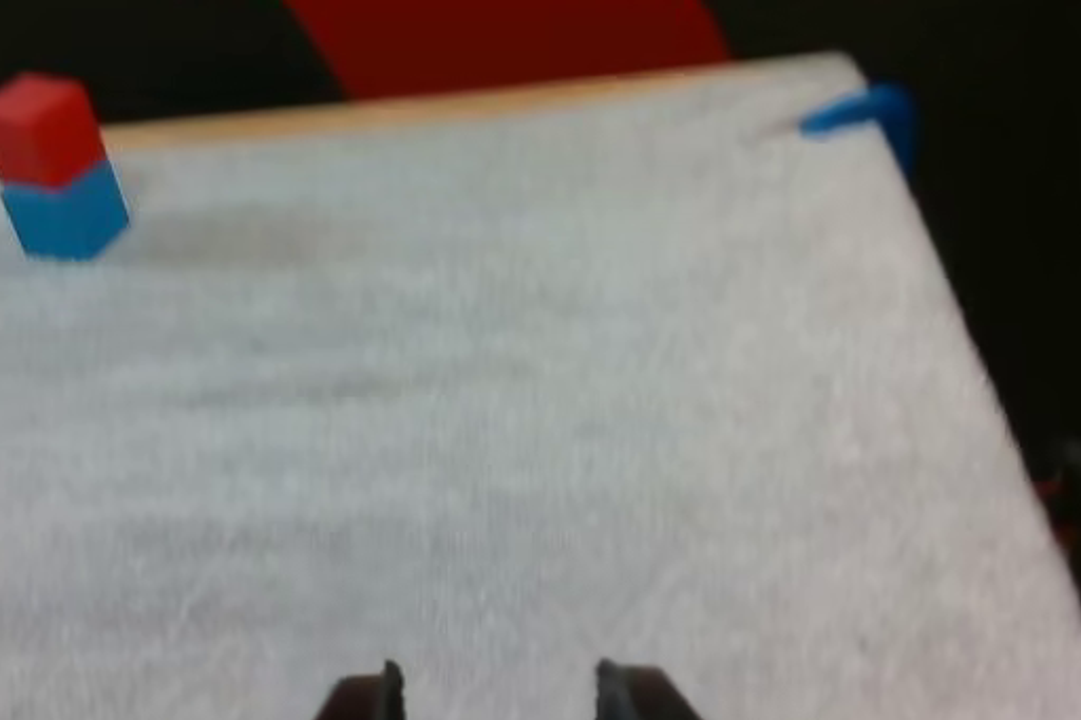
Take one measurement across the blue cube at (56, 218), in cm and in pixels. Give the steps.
Physical span ≈ 5.5 cm
Edge pixels: (14, 230), (123, 202)
Span in the image = √((123 - 14)² + (230 - 202)²) = 113 px
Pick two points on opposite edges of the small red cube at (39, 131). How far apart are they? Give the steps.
Physical span ≈ 6.0 cm
Edge pixels: (13, 78), (65, 182)
Span in the image = √((65 - 13)² + (182 - 78)²) = 116 px
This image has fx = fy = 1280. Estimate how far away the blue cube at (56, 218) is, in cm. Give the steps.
Depth = focal length · physical span / span in the image = 1280 · 5.5 / 113 = 62.3 cm
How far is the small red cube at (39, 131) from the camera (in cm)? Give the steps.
Depth = focal length · physical span / span in the image = 1280 · 6.0 / 116 = 66.2 cm
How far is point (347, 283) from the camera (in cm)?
60.5
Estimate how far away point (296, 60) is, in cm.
103.7
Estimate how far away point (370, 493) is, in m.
0.496
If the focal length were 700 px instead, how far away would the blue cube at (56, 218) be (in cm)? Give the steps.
Depth = focal length · physical span / span in the image = 700 · 5.5 / 113 = 34.1 cm
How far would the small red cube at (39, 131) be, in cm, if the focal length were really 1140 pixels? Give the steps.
Depth = focal length · physical span / span in the image = 1140 · 6.0 / 116 = 59.0 cm
